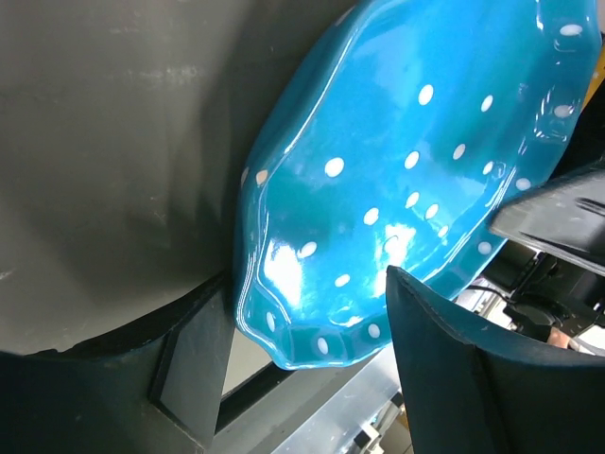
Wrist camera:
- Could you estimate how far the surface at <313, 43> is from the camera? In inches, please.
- around 4.4 in
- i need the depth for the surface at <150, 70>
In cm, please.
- around 8.4 cm
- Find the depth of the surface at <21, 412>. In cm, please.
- around 4.5 cm
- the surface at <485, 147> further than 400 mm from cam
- no
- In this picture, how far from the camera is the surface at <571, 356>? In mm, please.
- around 62 mm
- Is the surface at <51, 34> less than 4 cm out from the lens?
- no
